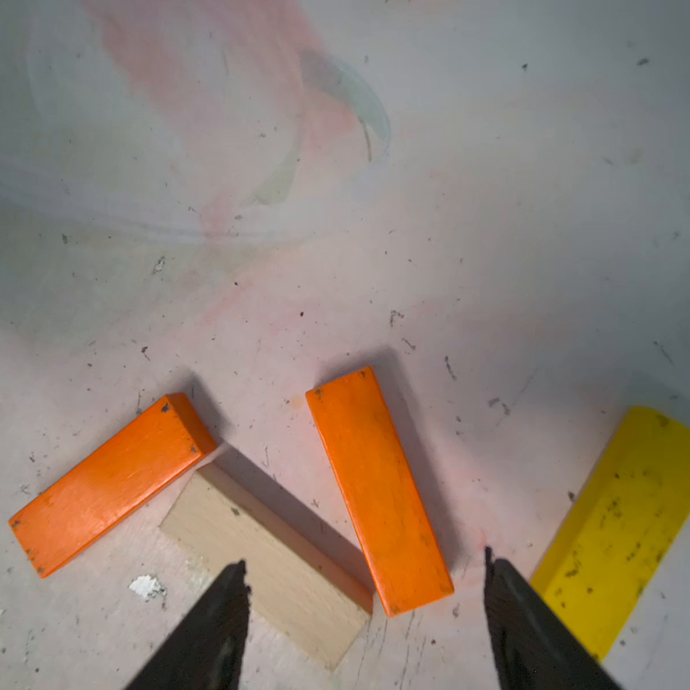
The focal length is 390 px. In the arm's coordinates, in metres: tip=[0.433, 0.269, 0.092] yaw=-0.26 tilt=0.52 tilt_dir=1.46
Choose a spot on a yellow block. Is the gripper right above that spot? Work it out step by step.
Yellow block: pixel (633, 506)
Where the gripper would land: (370, 500)
Error right in the picture ≈ 0.099 m
Error up in the picture ≈ 0.001 m
Picture right, in the arm's axes = (cos(yaw), sin(yaw)) = (cos(-0.26), sin(-0.26)) = (0.966, -0.257)
Picture up, in the arm's axes = (-sin(yaw), cos(yaw)) = (0.257, 0.966)
Move = error right × picture right + error up × picture up = 0.099 × (0.966, -0.257) + 0.001 × (0.257, 0.966) = (0.096, -0.024) m
Target = tip + move = (0.433, 0.269) + (0.096, -0.024) = (0.529, 0.245) m
Length of the move = √(0.096² + (-0.024)²) = 0.099 m
Lined up (within 0.02 m)? 0.099 ≥ 0.02, so no
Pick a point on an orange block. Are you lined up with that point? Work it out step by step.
Orange block: pixel (349, 410)
Where the gripper would land: (370, 500)
Error right in the picture ≈ -0.008 m
Error up in the picture ≈ 0.033 m
Picture right, in the arm's axes = (cos(yaw), sin(yaw)) = (cos(-0.26), sin(-0.26)) = (0.966, -0.257)
Picture up, in the arm's axes = (-sin(yaw), cos(yaw)) = (0.257, 0.966)
Move = error right × picture right + error up × picture up = -0.008 × (0.966, -0.257) + 0.033 × (0.257, 0.966) = (0.001, 0.034) m
Target = tip + move = (0.433, 0.269) + (0.001, 0.034) = (0.434, 0.303) m
Length of the move = √(0.001² + 0.034²) = 0.034 m
Lined up (within 0.02 m)? 0.034 ≥ 0.02, so no
